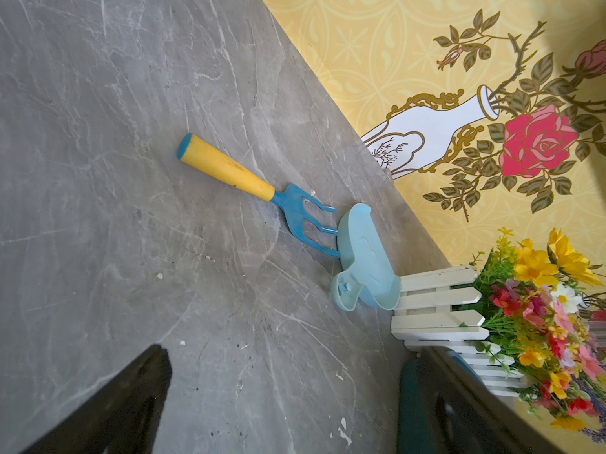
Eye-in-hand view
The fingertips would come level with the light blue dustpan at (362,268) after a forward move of 24.6 cm.
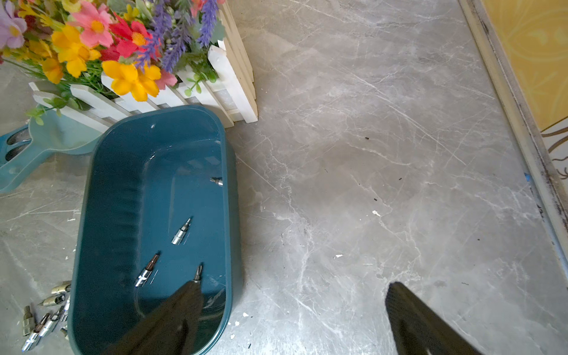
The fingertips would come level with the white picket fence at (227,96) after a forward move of 20.5 cm.
